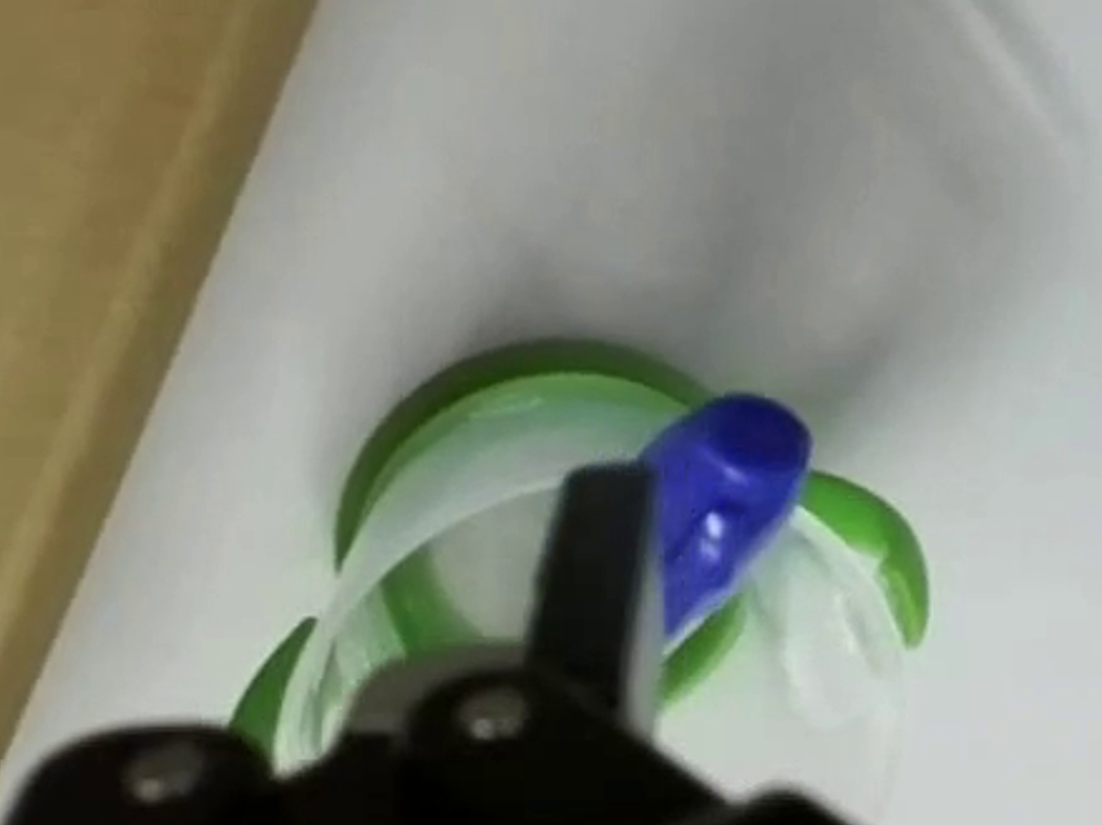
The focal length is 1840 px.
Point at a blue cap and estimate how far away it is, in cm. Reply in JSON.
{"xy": [733, 454], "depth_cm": 21.2}
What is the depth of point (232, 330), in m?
0.305
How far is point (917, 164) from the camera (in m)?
0.323
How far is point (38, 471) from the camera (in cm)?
21.8
